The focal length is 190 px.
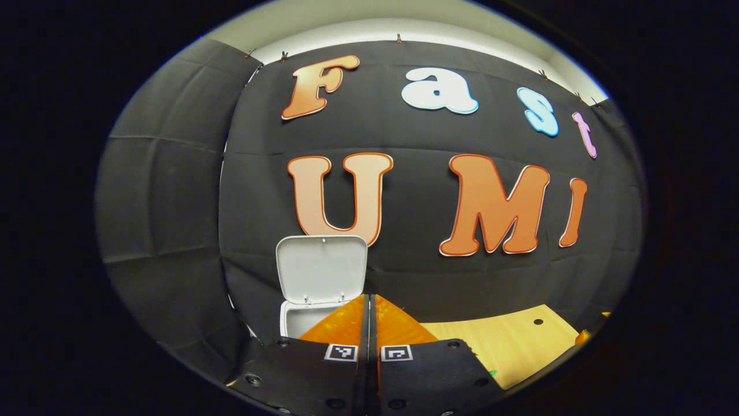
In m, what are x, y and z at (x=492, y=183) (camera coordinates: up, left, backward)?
(0.084, -0.324, -0.408)

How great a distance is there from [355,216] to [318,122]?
1.169 feet

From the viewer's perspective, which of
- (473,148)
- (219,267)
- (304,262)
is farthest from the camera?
(219,267)

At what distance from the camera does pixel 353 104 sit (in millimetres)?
487

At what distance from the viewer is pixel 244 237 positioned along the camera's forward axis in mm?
515

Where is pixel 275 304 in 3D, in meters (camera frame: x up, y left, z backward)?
(-0.400, 0.354, -0.547)

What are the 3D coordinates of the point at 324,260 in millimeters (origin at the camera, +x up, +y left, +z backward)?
(-113, 90, -352)

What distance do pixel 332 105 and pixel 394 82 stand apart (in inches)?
8.59

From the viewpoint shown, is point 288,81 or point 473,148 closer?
point 473,148

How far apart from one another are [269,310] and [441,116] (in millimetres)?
959

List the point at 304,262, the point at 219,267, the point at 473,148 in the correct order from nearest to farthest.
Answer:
the point at 304,262 < the point at 473,148 < the point at 219,267

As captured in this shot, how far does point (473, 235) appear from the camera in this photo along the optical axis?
437 mm

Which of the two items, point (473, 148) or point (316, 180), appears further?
point (316, 180)

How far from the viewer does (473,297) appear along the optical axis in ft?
1.535

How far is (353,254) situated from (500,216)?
0.402m

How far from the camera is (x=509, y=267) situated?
0.434 metres

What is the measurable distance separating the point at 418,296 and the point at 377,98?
697 mm

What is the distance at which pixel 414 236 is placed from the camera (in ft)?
1.524

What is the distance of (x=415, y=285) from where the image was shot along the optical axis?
0.484 m

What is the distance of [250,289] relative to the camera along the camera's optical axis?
525 millimetres

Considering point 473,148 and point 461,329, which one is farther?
point 461,329

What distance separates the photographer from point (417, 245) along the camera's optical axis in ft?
1.531

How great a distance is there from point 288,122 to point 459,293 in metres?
0.845
